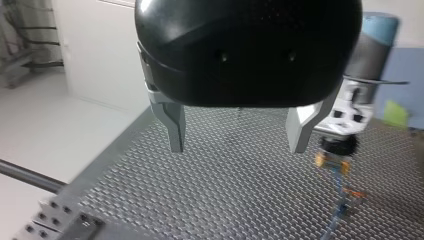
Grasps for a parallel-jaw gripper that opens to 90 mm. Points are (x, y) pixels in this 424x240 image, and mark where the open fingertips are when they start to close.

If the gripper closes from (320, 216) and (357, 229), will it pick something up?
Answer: Yes

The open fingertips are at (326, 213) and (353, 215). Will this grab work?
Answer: Yes

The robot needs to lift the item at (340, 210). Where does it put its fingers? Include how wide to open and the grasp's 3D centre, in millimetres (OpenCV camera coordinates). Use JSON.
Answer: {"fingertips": [[335, 208], [346, 227]], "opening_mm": 39, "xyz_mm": [221, 156, 538]}

